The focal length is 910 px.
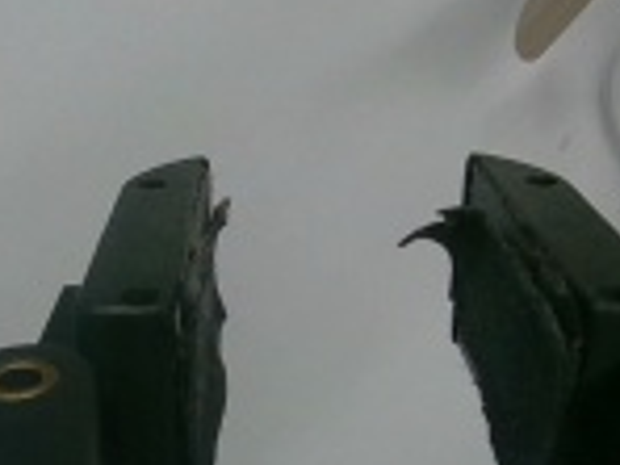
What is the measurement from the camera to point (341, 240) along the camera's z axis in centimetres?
22.4

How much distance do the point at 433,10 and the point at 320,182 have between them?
2.59 inches

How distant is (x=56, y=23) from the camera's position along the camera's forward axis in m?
0.23

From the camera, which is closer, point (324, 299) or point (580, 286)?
point (580, 286)

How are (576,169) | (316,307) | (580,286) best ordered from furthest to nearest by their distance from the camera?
1. (576,169)
2. (316,307)
3. (580,286)

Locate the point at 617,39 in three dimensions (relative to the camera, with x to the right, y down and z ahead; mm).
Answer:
(88, -55, 266)

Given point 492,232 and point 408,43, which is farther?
point 408,43

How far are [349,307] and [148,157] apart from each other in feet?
0.20

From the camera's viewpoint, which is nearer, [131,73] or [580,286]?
[580,286]

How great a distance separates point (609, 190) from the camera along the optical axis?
0.24 m

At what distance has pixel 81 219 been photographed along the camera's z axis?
0.21 metres

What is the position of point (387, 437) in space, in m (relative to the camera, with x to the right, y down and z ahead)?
(0.017, 0.046, 0.206)

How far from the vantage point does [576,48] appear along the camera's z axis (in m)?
0.26

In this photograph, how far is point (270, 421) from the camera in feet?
0.66

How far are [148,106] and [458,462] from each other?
0.11 m

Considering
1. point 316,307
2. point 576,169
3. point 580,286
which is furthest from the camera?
point 576,169

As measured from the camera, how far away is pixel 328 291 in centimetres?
21.8

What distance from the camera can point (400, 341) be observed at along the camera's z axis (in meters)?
0.22

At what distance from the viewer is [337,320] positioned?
0.21m

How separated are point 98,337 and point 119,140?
0.15m

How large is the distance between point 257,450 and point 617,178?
123 millimetres

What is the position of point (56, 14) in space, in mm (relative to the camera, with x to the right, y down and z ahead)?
(-66, -57, 235)

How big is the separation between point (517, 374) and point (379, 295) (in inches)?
5.07
